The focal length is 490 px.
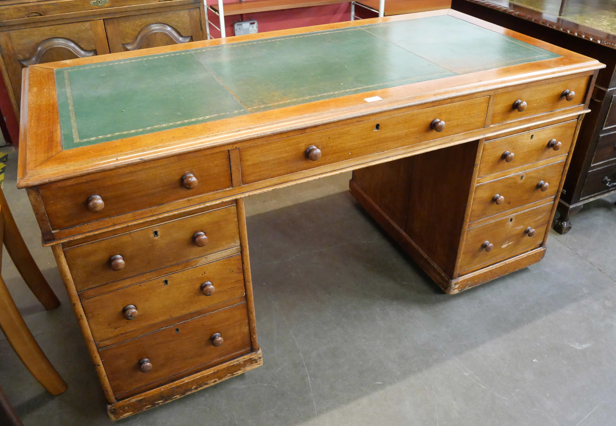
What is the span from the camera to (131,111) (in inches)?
54.3

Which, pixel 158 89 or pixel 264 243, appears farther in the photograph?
pixel 264 243

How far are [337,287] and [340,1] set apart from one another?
95.4 inches

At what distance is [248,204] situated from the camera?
2.72 m

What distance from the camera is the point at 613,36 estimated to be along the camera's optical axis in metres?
2.01

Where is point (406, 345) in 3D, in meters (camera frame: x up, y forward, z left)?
(-0.51, 1.87, -0.38)

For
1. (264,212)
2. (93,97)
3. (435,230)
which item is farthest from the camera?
(264,212)

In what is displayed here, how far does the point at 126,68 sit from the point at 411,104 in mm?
977

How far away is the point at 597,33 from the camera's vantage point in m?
2.03

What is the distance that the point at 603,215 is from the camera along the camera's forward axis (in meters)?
2.60

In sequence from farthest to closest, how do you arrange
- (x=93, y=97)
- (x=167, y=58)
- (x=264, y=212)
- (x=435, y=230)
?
1. (x=264, y=212)
2. (x=435, y=230)
3. (x=167, y=58)
4. (x=93, y=97)

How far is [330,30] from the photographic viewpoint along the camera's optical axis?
202 centimetres

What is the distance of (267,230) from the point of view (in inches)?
98.3

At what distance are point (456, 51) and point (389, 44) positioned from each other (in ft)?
0.83

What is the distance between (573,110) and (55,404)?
2135 mm

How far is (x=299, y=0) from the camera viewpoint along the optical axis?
3.58 meters

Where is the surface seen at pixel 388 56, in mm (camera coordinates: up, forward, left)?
(564, 1754, -289)

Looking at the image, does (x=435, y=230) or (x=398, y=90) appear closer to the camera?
(x=398, y=90)

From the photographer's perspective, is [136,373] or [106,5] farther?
[106,5]

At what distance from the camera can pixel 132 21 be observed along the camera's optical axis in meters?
2.81

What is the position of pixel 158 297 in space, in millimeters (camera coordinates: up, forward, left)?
(-251, 1444, 445)

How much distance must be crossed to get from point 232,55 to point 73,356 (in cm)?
127

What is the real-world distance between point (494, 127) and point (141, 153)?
1.17 meters
